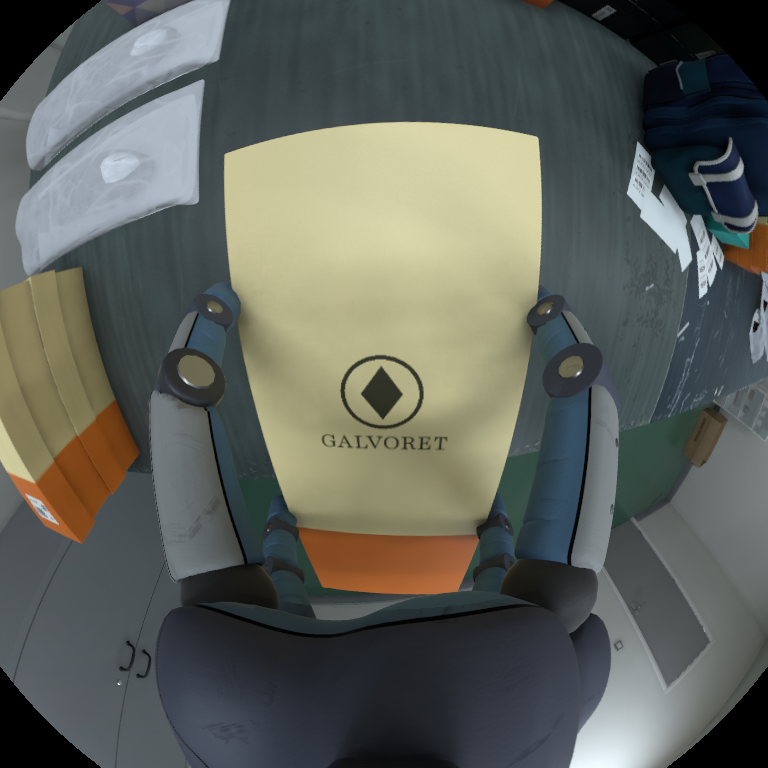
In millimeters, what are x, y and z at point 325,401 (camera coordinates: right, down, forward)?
(-24, 7, 115)

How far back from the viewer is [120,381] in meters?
0.271

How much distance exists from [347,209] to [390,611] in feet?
0.335

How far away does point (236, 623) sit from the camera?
26 millimetres

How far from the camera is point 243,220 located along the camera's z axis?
84 mm

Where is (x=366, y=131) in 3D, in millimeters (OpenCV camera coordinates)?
(-6, -83, 69)

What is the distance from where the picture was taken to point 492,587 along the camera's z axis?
0.090 m

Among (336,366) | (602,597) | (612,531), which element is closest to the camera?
(336,366)

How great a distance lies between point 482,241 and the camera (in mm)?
84

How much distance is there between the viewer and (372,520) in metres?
0.148

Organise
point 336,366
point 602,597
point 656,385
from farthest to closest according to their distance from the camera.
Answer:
point 602,597 → point 656,385 → point 336,366

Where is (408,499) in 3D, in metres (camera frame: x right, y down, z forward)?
(0.012, 0.059, 0.138)

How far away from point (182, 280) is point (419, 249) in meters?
0.275

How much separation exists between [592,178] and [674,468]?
12.615 feet

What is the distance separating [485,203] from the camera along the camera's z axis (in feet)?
0.255

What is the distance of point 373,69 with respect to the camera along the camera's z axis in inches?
6.27

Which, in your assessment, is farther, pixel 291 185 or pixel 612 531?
pixel 612 531

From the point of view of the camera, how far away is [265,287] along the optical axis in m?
0.096

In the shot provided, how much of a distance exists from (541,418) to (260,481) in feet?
4.542

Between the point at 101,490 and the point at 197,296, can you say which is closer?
the point at 197,296

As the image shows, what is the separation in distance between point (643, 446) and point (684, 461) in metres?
1.641

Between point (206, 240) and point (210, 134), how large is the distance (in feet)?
0.389

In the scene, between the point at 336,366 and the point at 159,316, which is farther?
the point at 159,316
